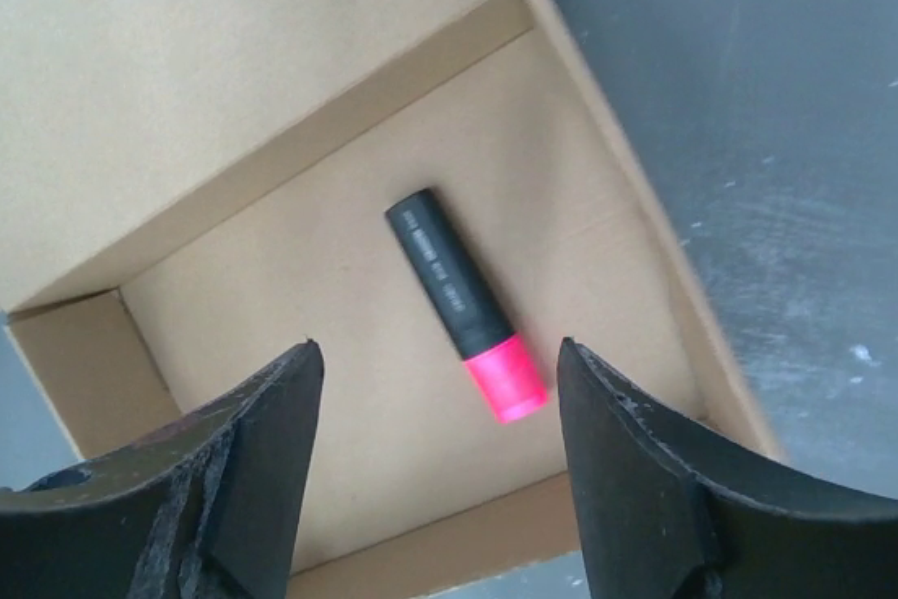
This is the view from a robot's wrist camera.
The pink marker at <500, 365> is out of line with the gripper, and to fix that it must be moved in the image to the left.
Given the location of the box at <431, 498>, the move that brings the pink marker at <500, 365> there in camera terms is 1 in to the left, 3 in down and 2 in forward.
